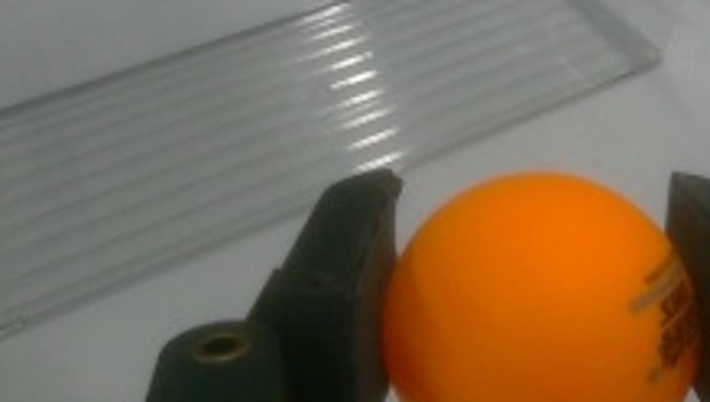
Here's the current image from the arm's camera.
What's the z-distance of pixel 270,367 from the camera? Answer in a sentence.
Measured from the camera, pixel 270,367 is 0.066 meters away.

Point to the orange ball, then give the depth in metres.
536,325, 0.068 meters

